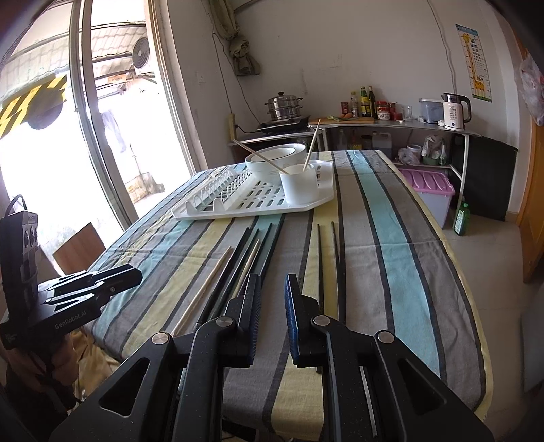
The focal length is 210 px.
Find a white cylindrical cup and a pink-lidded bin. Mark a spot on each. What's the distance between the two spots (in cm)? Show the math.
White cylindrical cup: at (299, 184), depth: about 35.6 cm
Pink-lidded bin: at (435, 189), depth: about 100.6 cm
Offset across the image: about 100.9 cm
Depth offset = 100.6 - 35.6 = 65.0 cm
Straight-line distance = sqrt(offset across the image^2 + depth offset^2) = sqrt(100.9^2 + 65.0^2) = 120.0 cm
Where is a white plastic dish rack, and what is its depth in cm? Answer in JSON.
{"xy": [233, 194], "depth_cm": 46.6}
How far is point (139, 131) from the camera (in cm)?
243.2
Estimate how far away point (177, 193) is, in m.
0.665
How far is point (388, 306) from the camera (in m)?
0.182
